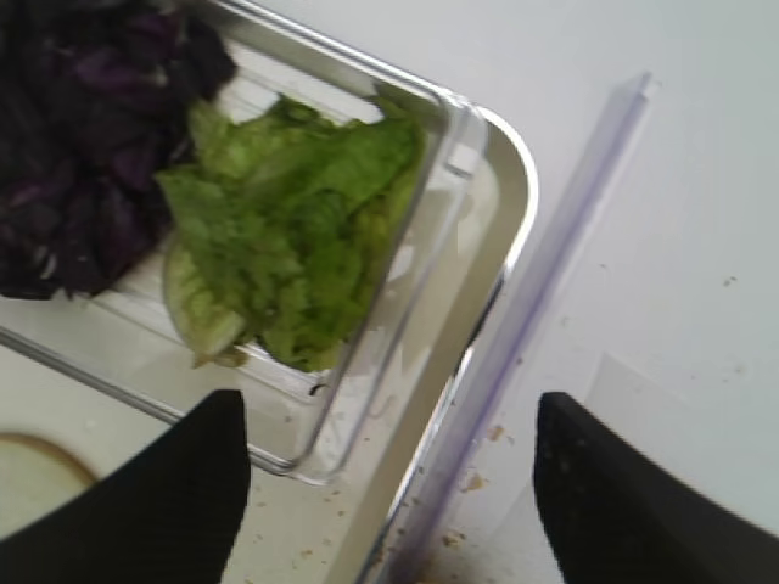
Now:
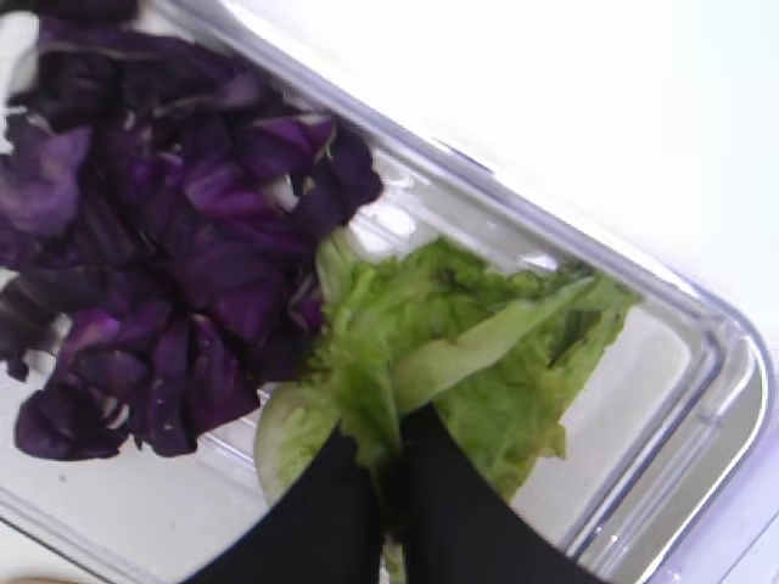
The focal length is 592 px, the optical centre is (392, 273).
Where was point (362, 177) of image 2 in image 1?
[215, 57]
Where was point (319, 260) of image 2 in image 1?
[191, 125]
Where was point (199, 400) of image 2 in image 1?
[105, 239]
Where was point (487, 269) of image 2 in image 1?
[321, 117]
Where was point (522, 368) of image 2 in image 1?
[342, 177]
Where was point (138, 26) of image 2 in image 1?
out of view
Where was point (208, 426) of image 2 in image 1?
[117, 262]
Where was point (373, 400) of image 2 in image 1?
on the gripper
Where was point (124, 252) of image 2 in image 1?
[37, 126]
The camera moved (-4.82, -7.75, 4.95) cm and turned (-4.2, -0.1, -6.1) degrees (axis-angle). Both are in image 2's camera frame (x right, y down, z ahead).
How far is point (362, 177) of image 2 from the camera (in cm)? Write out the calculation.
Match in image 1: (215, 57)
Lens distortion: small
Corrected for the turn = (215, 57) rotated by (4.2, 0.1, 6.1) degrees = (238, -12)
Parallax in y = -12 - 177 = -189 px
Pixels from centre = -12 - 273 = -285 px
Depth = (focal length * move down - pixels from centre * move ahead) / parallax = (592 * (-7.75) - (-285) * 4.95) / (-189) = (-4588 - (-1410.75)) / (-189) = -3177.25 / (-189) = 16.8 cm
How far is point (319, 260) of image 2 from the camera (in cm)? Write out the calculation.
Match in image 1: (191, 125)
Lens distortion: small
Corrected for the turn = (191, 125) rotated by (4.2, 0.1, 6.1) degrees = (207, 57)
Parallax in y = 57 - 260 = -203 px
Pixels from centre = 57 - 273 = -216 px
Depth = (focal length * move down - pixels from centre * move ahead) / parallax = (592 * (-7.75) - (-216) * 4.95) / (-203) = (-4588 - (-1069.2)) / (-203) = -3518.8 / (-203) = 17.3 cm
